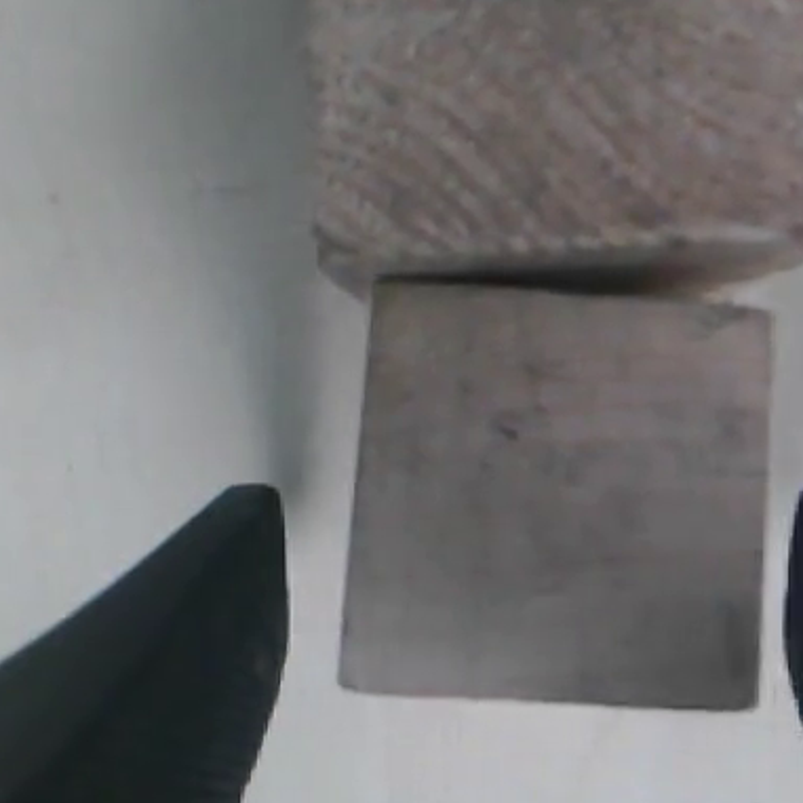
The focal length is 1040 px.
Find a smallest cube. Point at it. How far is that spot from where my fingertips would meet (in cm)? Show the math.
Where the fingertips would meet: at (530, 554), depth: about 12.0 cm
Smallest cube: at (555, 496), depth: about 9.4 cm
Ahead = object depth - fingertip depth = 9.4 - 12.0 = -2.6 cm
Right of the fingertips: about 0.2 cm
Down from the fingertips: about -1.2 cm
Straight-line distance = sqrt(ahead^2 + right^2 + down^2) = sqrt((-2.6)^2 + 0.2^2 + (-1.2)^2) = 2.9 cm
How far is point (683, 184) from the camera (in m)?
0.089
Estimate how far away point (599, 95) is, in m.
0.090
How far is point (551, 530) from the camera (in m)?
0.094
